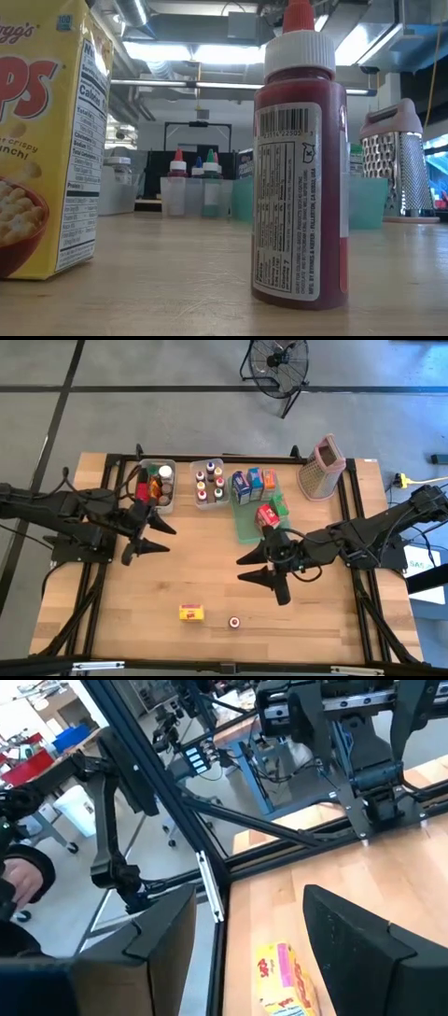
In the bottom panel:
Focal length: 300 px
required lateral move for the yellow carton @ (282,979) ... Right.
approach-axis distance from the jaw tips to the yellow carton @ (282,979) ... 0.162 metres.
